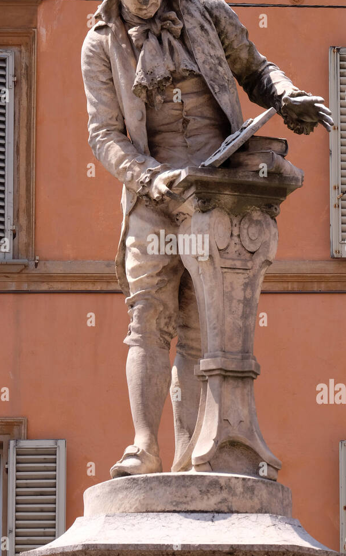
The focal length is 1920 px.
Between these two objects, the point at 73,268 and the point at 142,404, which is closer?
the point at 142,404

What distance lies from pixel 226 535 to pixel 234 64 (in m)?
2.28

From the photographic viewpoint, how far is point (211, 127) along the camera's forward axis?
8.05 m

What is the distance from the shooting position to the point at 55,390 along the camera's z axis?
45.7ft

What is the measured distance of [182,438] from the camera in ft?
25.7

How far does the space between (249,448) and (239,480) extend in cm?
21

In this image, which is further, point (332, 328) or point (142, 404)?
point (332, 328)

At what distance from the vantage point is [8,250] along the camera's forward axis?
14.2m

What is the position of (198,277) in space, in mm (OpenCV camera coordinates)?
(102, -1, 7601)

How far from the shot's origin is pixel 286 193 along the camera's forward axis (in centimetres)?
772

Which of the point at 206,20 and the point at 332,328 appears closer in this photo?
the point at 206,20

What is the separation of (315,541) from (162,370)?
93 cm

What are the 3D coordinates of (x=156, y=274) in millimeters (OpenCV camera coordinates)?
(-65, -13, 7770)

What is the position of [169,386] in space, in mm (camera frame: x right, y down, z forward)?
(-14, 443, 7837)

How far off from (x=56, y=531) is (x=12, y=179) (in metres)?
2.70

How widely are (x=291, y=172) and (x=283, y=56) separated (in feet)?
22.8

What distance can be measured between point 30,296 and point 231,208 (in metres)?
6.63

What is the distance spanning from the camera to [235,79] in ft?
27.5

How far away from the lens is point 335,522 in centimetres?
1356

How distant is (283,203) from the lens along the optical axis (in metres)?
14.1

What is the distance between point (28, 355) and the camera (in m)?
14.0
